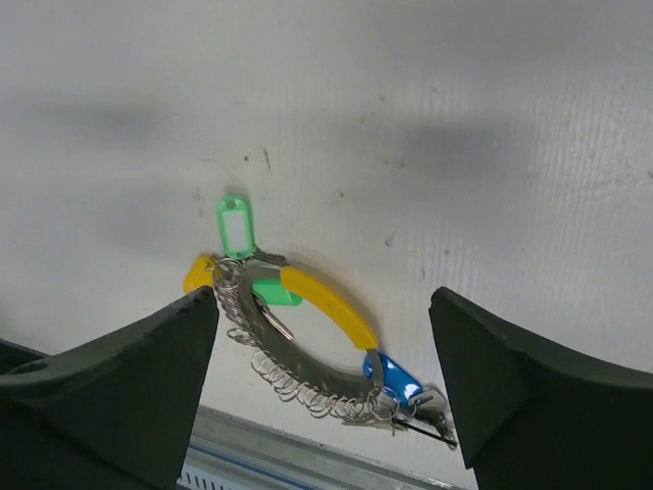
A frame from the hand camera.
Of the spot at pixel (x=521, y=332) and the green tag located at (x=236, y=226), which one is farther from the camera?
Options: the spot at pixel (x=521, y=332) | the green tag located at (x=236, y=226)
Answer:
the green tag located at (x=236, y=226)
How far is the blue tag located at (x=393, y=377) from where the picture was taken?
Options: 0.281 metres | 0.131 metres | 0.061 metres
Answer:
0.281 metres
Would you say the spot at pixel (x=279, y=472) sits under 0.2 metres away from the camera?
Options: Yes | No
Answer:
No
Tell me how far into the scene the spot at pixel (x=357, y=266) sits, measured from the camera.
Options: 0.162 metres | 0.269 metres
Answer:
0.269 metres
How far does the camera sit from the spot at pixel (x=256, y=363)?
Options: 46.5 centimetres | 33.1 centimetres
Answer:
33.1 centimetres
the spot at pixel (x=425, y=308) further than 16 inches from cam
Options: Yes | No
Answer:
No
